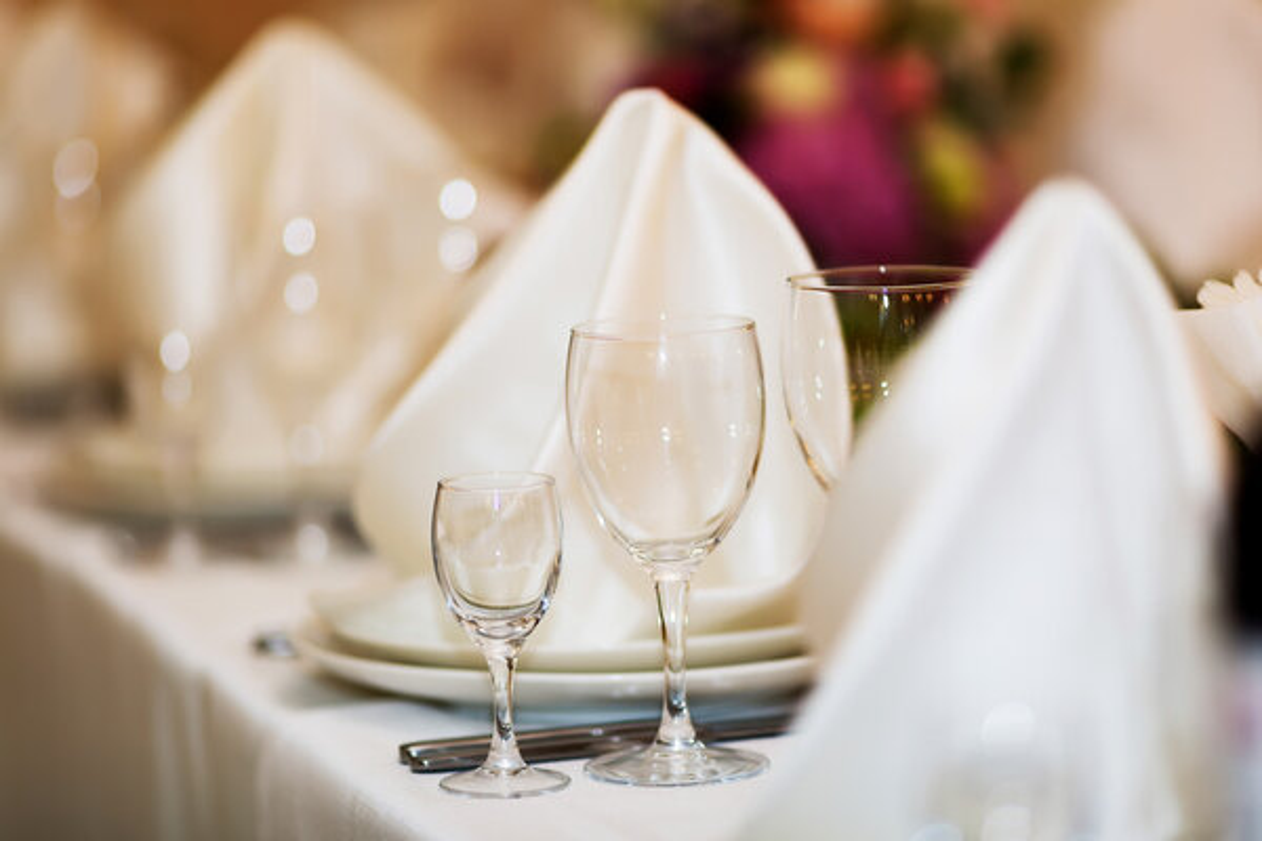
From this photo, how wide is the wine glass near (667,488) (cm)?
around 6cm

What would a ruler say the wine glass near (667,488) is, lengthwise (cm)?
around 18cm

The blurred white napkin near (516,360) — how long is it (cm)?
around 25cm

